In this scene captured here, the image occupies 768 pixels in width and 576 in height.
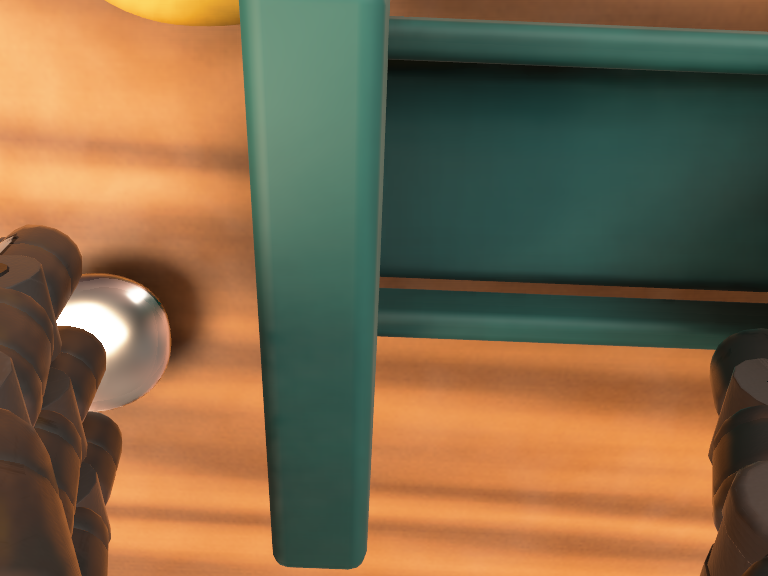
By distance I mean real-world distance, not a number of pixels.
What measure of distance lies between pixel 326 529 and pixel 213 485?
0.475ft

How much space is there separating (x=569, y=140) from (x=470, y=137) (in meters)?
0.02

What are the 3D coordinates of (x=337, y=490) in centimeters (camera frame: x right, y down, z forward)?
(-0.7, 3.1, 9.3)

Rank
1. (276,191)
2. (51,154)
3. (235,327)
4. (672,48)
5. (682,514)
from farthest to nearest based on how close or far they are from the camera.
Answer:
(682,514) > (235,327) > (51,154) > (672,48) > (276,191)

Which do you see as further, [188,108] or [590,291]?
[590,291]

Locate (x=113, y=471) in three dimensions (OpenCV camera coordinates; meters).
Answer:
(-0.060, 0.040, 0.134)

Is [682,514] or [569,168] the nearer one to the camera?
[569,168]

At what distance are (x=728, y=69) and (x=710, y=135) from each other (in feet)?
0.08

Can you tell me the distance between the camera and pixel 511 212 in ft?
0.52

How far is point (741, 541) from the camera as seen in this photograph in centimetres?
8.2

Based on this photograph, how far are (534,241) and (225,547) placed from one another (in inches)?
6.81

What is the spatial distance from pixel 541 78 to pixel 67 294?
11.4cm

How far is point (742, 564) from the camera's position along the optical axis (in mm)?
83

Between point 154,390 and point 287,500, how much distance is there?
0.13 metres

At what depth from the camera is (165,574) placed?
0.816ft

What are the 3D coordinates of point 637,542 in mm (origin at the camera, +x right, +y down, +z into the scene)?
(98, 99, 237)

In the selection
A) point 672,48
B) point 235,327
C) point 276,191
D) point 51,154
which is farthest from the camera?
point 235,327

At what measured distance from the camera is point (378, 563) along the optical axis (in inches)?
9.60

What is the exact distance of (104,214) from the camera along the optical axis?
180 millimetres

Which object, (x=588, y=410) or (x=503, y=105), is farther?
(x=588, y=410)

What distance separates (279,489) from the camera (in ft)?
0.31

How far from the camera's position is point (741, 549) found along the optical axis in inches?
3.25

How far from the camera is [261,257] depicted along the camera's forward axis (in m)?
0.08
